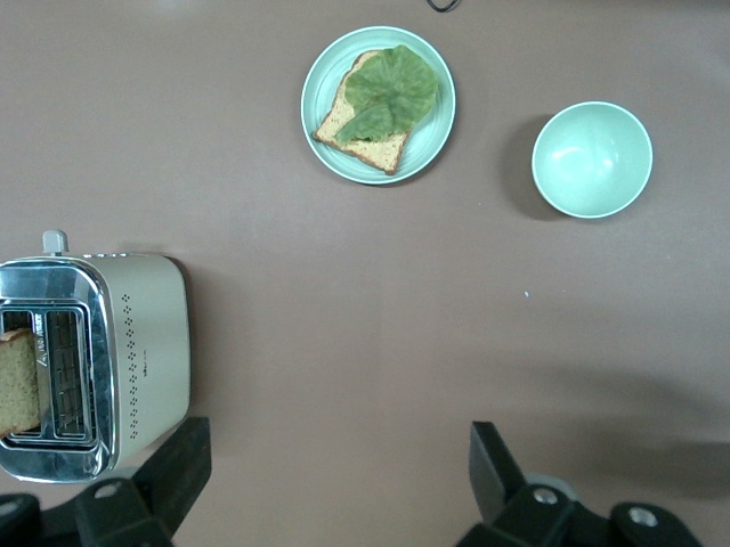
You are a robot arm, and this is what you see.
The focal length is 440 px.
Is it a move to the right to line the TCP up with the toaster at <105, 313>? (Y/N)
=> N
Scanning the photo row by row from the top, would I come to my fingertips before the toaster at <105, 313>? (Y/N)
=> N.
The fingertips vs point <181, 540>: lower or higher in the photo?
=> The fingertips are higher in the photo.
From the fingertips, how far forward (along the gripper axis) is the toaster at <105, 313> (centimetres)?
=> Close to 30.0 cm.
